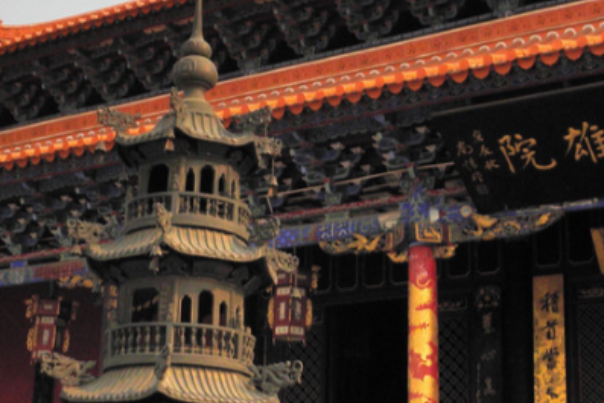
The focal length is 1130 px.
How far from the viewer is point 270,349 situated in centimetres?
1195

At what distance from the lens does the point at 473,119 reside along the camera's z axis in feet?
29.2

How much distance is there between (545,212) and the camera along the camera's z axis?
30.2 ft

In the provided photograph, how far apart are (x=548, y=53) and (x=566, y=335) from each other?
3286mm

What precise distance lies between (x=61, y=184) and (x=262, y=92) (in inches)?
100

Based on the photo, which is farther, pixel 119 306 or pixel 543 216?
pixel 543 216

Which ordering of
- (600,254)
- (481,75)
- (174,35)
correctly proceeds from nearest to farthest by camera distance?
(481,75) < (600,254) < (174,35)

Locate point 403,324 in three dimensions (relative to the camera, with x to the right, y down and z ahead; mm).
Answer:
(1292, 1566, 14494)

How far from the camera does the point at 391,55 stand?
11803 millimetres

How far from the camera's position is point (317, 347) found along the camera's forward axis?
1180cm

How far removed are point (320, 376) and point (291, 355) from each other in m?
0.40

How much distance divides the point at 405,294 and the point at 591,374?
6.71 ft

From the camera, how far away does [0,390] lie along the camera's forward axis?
14242mm

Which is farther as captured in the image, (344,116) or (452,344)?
(452,344)

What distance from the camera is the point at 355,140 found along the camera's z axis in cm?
980

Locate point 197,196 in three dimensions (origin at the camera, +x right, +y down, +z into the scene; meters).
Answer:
(-0.61, -0.03, 6.57)

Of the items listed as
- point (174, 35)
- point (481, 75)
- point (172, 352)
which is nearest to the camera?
point (172, 352)

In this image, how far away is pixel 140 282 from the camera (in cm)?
651

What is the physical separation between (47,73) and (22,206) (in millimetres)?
3040

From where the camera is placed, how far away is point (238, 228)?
6.67 metres

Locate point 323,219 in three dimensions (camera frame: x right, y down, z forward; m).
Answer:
(0.19, 0.16, 10.14)

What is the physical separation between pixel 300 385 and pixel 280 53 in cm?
392

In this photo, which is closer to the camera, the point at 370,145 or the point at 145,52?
the point at 370,145
